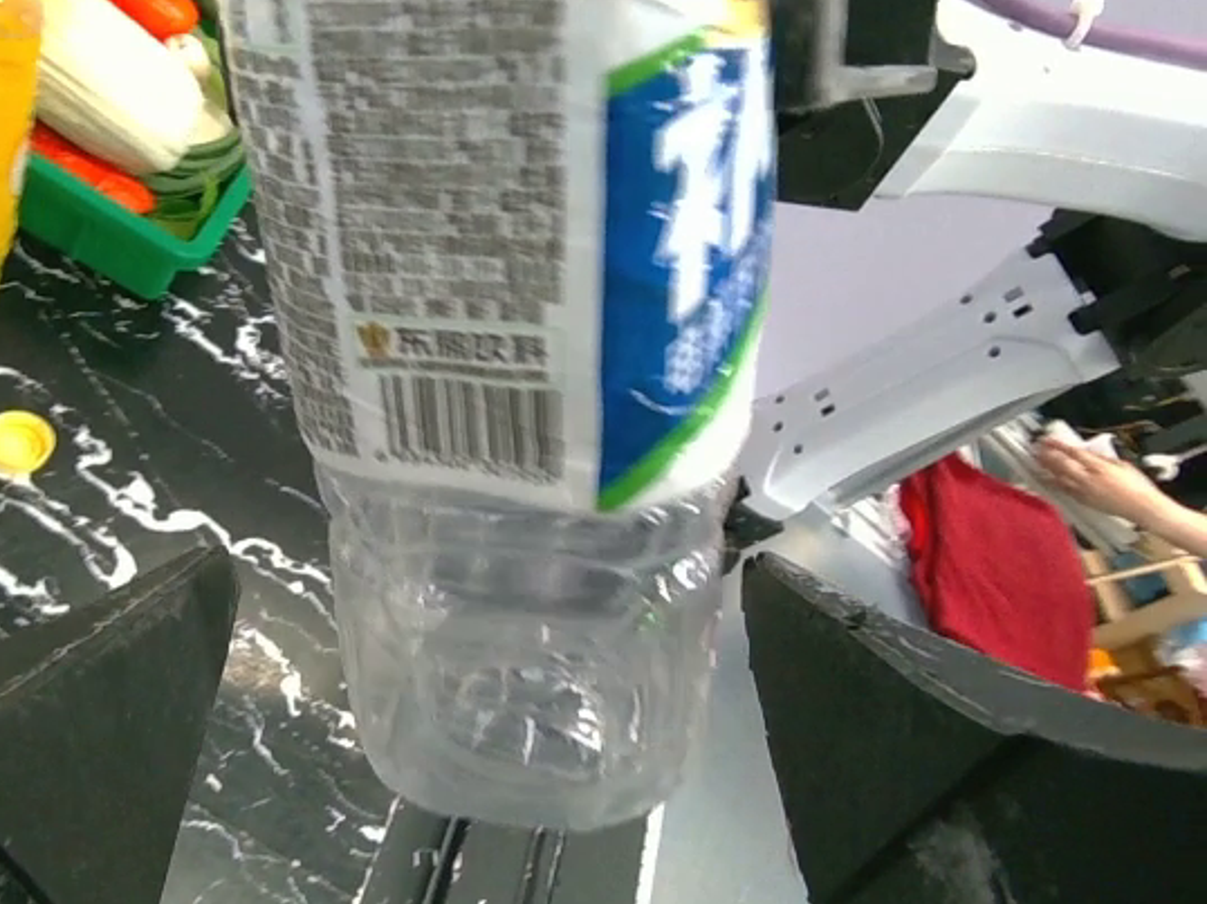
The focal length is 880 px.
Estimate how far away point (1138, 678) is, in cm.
302.6
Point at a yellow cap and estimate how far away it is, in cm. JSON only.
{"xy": [19, 440], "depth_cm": 43.3}
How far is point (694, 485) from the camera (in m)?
0.106
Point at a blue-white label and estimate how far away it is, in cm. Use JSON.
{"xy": [692, 137], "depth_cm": 8.2}
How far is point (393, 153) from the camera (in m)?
0.087
